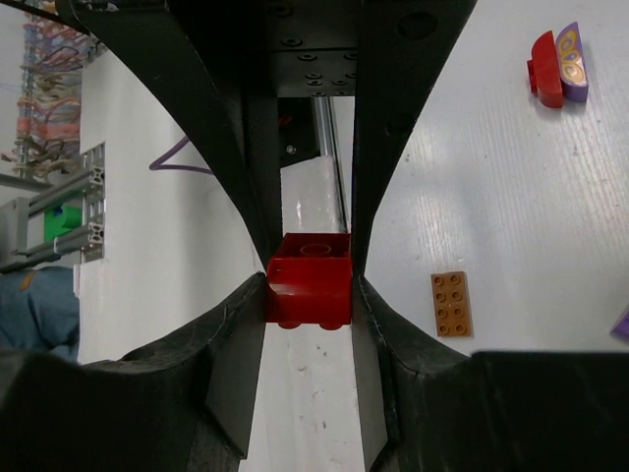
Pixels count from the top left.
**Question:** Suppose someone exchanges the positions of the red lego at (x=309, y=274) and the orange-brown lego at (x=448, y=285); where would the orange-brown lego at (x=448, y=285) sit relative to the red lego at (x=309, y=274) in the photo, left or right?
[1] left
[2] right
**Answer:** 1

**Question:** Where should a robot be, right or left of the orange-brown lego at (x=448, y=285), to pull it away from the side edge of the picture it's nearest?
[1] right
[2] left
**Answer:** 2

